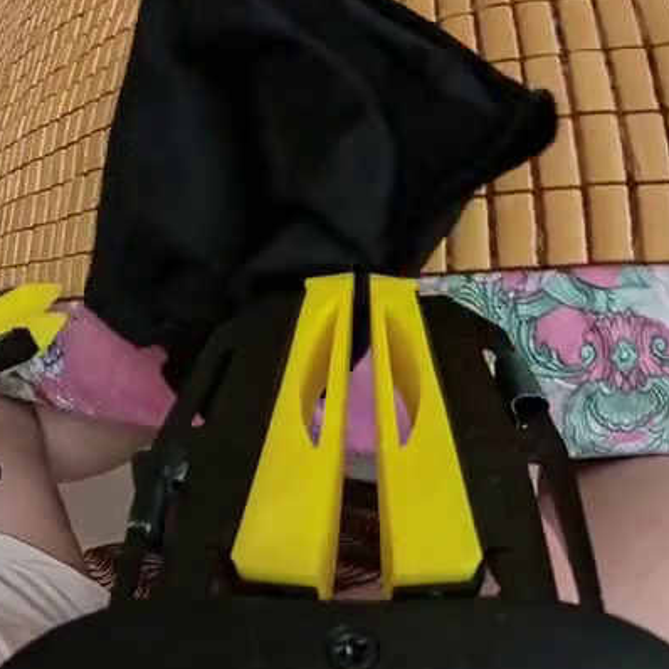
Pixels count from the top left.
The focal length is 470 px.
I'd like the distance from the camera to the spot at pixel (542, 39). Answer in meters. Estimated at 0.240 m.
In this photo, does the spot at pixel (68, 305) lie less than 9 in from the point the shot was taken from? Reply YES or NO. NO
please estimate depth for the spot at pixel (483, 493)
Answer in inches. Estimated at 2.7 in.
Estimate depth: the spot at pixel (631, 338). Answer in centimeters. Maybe 22.5 cm.
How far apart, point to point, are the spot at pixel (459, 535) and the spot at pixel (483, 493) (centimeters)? About 0.8 cm.
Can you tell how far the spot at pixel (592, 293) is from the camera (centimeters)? The spot at pixel (592, 293) sits about 23.4 cm away.
